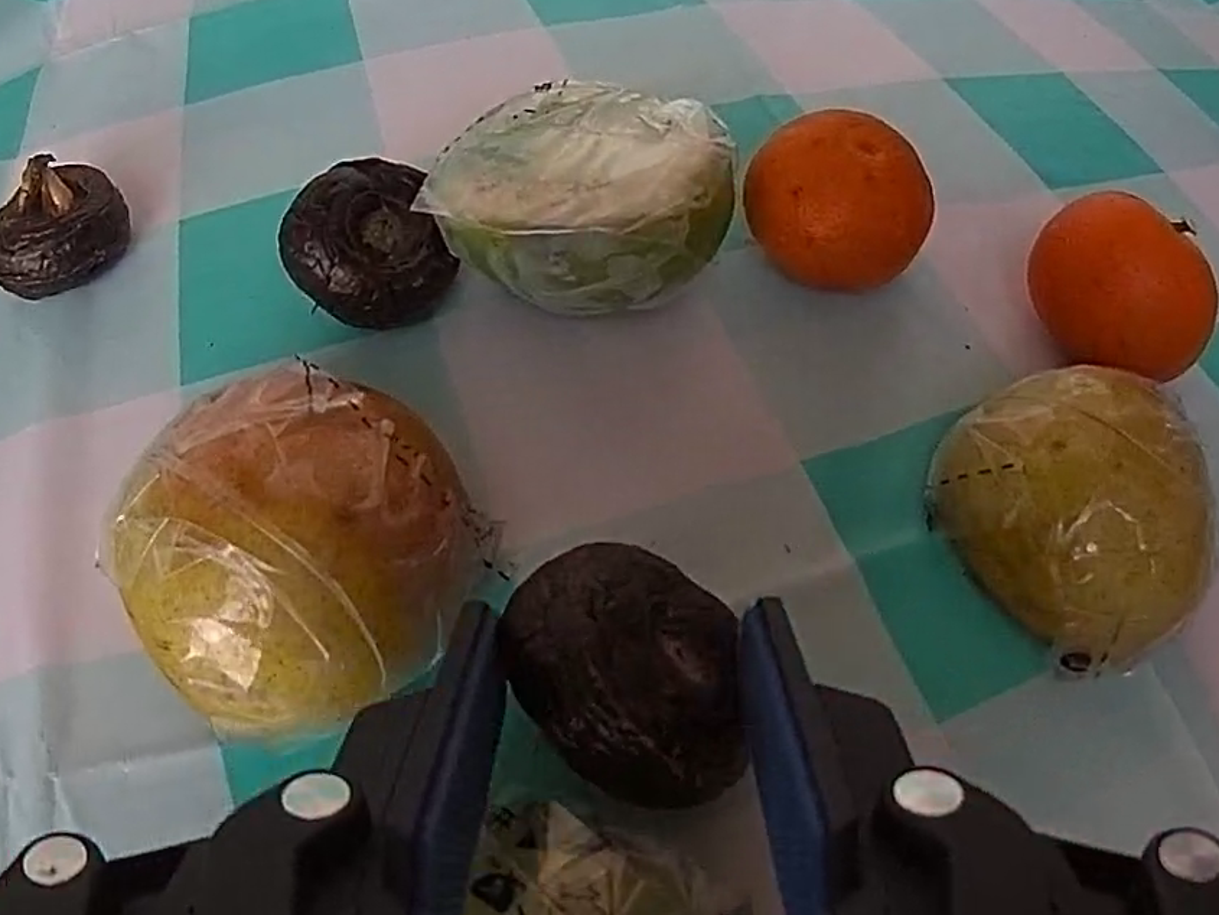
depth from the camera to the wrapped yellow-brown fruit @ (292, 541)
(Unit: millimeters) 118 millimeters.
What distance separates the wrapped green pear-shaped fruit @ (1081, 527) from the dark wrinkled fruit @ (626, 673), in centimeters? 8.1 centimeters.
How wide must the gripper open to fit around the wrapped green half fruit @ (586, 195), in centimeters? 5.9 centimeters.
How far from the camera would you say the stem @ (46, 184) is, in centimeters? 17.3 centimeters.
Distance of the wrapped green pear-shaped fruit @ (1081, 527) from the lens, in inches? 5.3 inches.
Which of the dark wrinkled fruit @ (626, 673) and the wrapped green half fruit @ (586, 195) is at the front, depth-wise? The dark wrinkled fruit.
